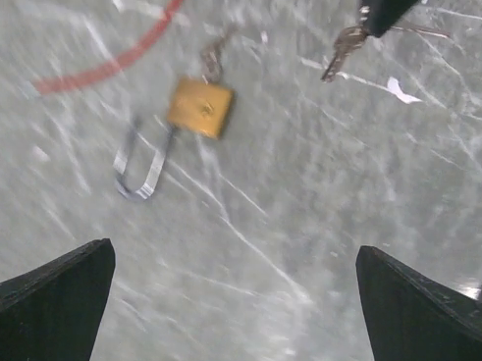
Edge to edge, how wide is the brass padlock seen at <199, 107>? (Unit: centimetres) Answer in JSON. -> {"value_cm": 5.7}
